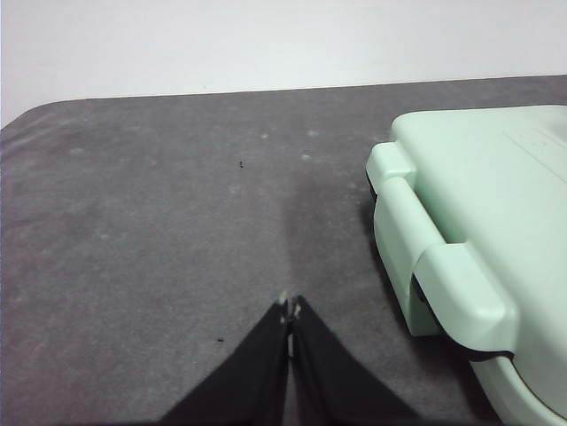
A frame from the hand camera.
Which is further into the scene, pixel <30, 142> or pixel <467, 244>?
Answer:
pixel <30, 142>
In this photo, does pixel <89, 336> lie less than 5.6 inches from the point the shot was taken from? True or false?
Answer:
false
From where this photo was taken, how far away is pixel <550, 51>?
Answer:
approx. 27.5 inches
How far does the camera sit from pixel <375, 291>?
Answer:
approx. 11.3 inches
Can you tell if pixel <6, 399> is more than 20 inches away from the camera? True or false?
Answer:
false
How far away from the viewer does pixel <530, 406> sit?
Answer:
approx. 6.2 inches
